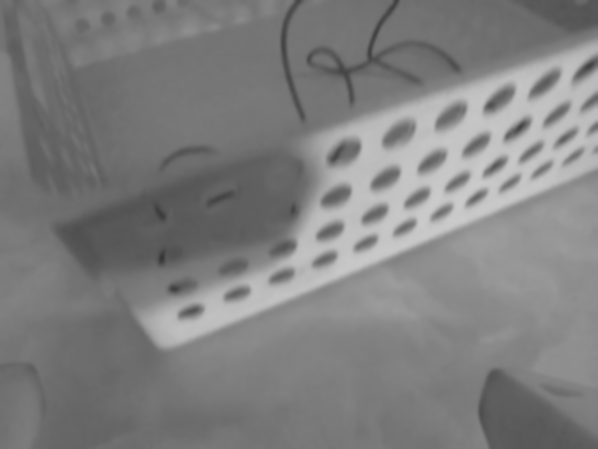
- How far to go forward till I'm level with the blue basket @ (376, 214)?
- 5.0 cm
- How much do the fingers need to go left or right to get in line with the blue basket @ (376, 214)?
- Right by 3.4 cm
